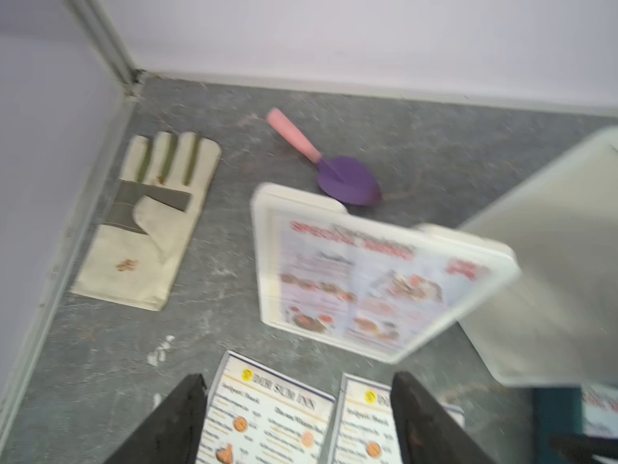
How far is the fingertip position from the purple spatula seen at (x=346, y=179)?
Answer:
13.8 inches.
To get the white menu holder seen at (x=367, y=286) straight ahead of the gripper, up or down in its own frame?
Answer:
Down.
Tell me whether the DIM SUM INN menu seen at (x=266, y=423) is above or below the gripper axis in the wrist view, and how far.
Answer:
Down by 9.2 inches.
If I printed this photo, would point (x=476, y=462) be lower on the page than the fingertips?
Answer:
Yes.
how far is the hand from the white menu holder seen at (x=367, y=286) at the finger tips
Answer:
5.3 inches.
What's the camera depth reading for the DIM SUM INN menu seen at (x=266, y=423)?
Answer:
12.4 inches.
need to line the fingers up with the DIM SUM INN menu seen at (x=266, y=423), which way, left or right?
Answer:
Left.
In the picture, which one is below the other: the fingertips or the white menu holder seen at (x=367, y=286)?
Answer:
The fingertips.
